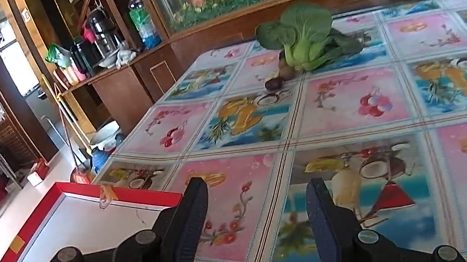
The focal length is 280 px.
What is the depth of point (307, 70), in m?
0.41
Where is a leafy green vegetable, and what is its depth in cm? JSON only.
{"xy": [308, 39], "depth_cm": 38.5}
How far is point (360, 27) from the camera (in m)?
0.46
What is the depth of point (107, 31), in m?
1.55
